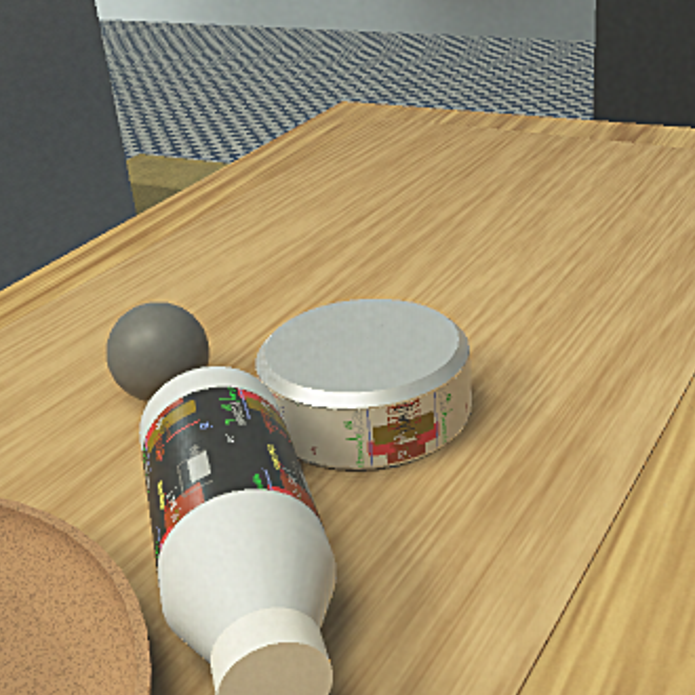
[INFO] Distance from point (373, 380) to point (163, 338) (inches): 3.8 inches
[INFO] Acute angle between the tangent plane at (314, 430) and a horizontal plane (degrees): 90 degrees
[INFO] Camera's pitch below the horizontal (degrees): 29 degrees
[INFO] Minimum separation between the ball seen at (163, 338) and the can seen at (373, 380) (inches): 1.1 inches
